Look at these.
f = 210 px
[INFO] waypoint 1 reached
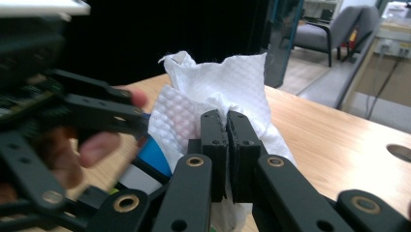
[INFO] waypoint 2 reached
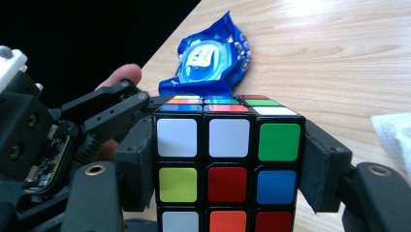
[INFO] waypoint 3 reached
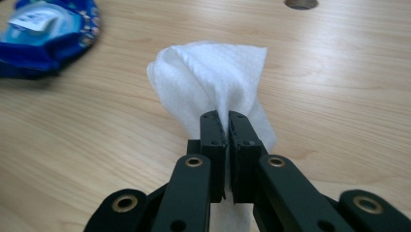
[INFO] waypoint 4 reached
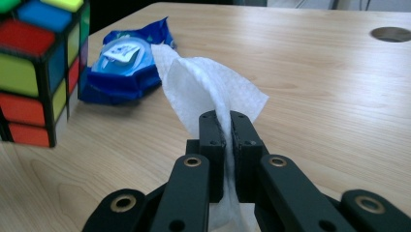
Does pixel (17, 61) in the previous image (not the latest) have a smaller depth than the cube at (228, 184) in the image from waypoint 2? Nope.
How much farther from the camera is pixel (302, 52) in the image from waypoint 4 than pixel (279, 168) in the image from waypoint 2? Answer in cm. 21.2 centimetres.
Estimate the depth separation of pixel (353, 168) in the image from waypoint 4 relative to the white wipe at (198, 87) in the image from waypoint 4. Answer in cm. 4.0 centimetres.
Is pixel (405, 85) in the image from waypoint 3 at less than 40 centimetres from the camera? Yep.
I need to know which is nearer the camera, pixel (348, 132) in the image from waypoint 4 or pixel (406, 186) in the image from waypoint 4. Pixel (406, 186) in the image from waypoint 4.
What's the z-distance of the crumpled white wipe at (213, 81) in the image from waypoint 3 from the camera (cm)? 10.3 centimetres.
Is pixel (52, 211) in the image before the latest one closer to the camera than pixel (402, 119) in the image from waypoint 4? Yep.
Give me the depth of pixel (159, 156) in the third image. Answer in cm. 18.0 centimetres.
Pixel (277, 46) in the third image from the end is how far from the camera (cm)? 31.5 centimetres.
